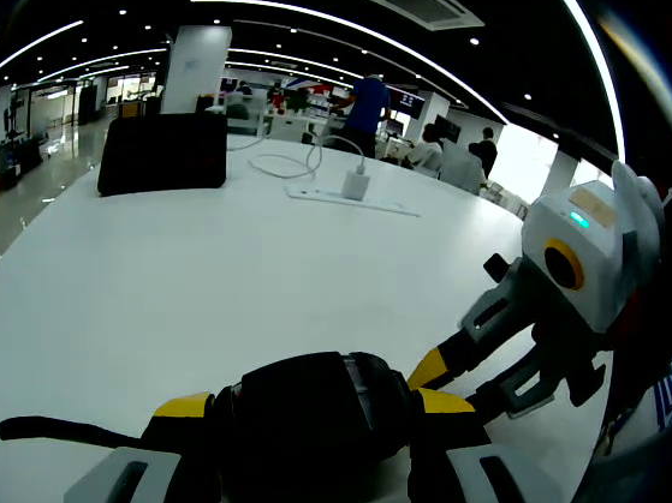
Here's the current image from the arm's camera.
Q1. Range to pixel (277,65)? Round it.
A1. 199 inches

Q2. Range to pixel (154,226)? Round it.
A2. 10 inches

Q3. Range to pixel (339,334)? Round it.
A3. 8 inches

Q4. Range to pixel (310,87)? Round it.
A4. 209 inches

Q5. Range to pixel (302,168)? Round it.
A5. 24 inches

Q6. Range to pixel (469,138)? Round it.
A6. 216 inches

